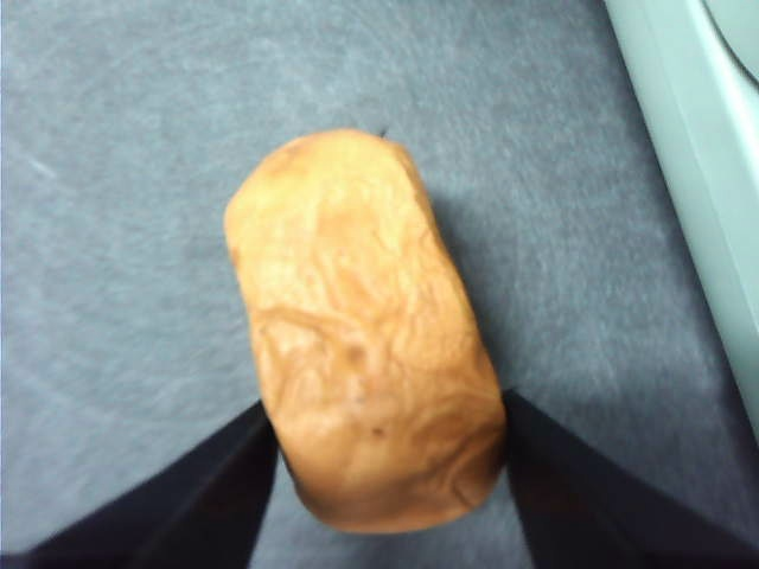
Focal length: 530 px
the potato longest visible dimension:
8cm
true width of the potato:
4cm
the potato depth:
10cm
